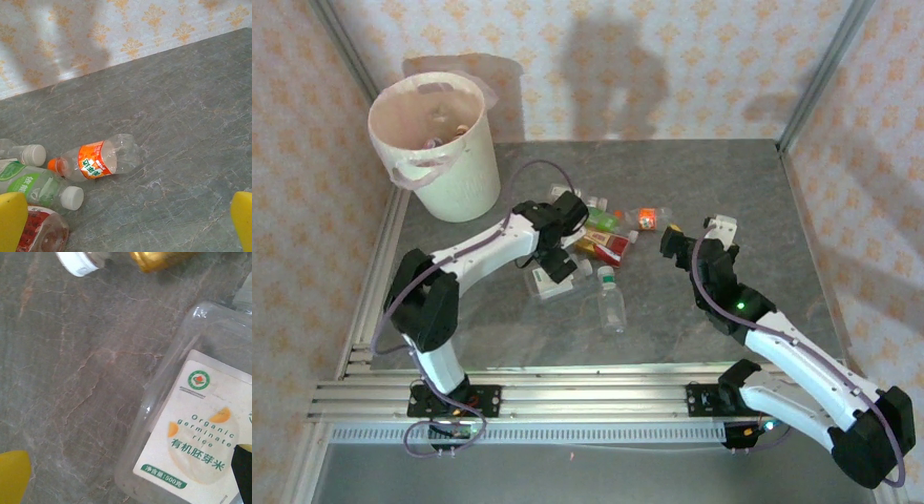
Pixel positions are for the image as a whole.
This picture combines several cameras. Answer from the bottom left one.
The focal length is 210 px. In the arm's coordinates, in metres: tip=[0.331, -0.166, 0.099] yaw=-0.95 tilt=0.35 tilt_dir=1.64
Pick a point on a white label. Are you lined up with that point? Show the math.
White label: at (209, 430)
Going straight down, the gripper lands at: (147, 419)
Error right in the picture ≈ 0.035 m
Error up in the picture ≈ -0.002 m
Picture right, in the arm's axes = (cos(yaw), sin(yaw)) = (cos(-0.95), sin(-0.95)) = (0.582, -0.813)
Picture up, in the arm's axes = (-sin(yaw), cos(yaw)) = (0.813, 0.582)
Move = error right · picture right + error up · picture up = 0.035 · (0.582, -0.813) + (-0.002) · (0.813, 0.582) = (0.019, -0.030) m
Target = tip + move = (0.331, -0.166) + (0.019, -0.030) = (0.350, -0.196) m
Length of the move = √(0.019² + (-0.030)²) = 0.036 m
Lined up (within 0.02 m)? 0.036 ≥ 0.02, so no
